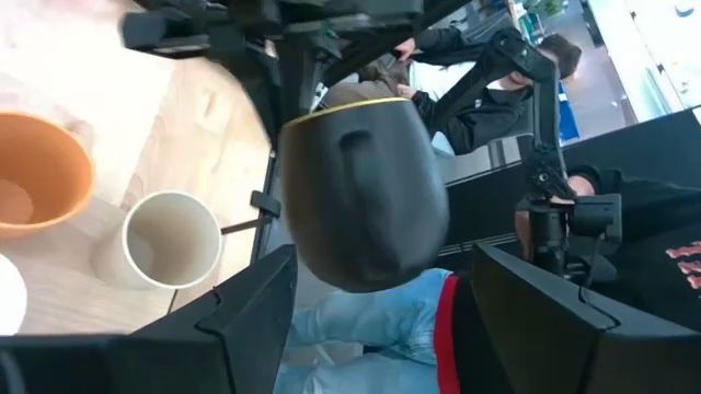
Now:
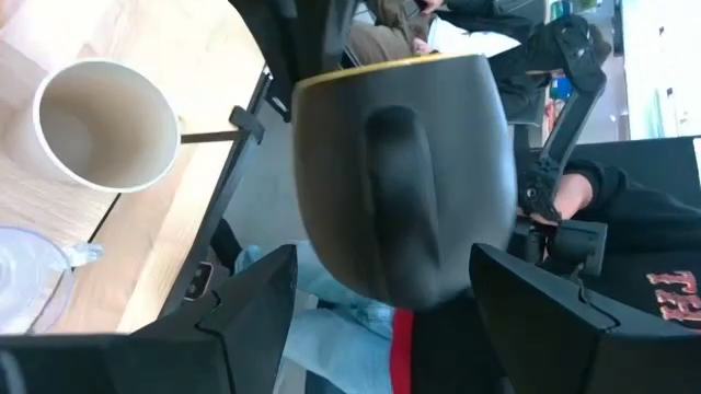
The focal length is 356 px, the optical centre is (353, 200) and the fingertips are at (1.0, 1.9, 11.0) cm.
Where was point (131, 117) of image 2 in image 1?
[185, 227]
